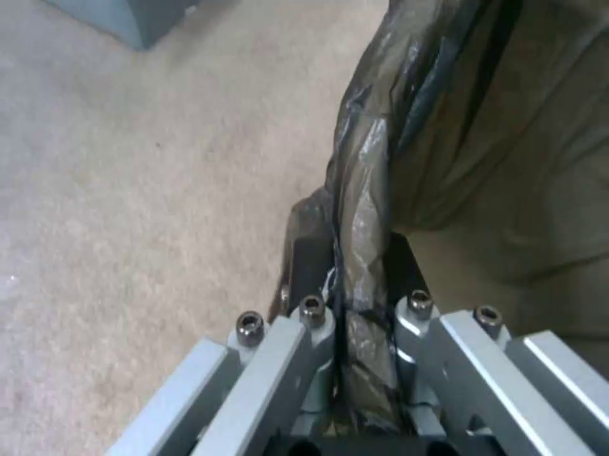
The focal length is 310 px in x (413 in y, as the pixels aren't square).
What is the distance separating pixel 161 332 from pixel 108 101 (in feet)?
0.981

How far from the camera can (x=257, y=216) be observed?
399 millimetres

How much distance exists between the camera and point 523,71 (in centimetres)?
19.5

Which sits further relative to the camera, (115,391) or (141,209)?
(141,209)

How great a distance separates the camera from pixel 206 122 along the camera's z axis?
0.459m

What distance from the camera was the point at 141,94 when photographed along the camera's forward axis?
47.3cm

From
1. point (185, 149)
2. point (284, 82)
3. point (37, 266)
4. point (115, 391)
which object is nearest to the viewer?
point (115, 391)

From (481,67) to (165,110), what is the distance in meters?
0.422

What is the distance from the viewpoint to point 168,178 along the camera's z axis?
41.3 centimetres

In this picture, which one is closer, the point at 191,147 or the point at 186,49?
the point at 191,147

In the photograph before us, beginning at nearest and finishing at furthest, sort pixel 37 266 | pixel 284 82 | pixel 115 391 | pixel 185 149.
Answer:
pixel 115 391
pixel 37 266
pixel 185 149
pixel 284 82

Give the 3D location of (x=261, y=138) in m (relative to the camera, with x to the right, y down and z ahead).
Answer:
(-0.064, -0.101, 0.455)

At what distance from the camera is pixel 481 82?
0.197 m

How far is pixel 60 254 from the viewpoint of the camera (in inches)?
14.13

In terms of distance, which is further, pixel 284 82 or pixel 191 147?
pixel 284 82

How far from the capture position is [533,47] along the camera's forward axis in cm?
18.8

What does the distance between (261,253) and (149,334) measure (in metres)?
0.137

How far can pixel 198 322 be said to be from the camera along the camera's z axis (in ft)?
1.107

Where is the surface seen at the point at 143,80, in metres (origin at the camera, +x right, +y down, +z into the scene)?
(-0.254, -0.176, 0.485)

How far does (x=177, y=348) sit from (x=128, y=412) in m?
0.060

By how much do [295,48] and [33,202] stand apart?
1.367ft

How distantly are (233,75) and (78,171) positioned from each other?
245 mm

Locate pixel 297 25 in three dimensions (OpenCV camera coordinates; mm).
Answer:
(-14, -282, 569)
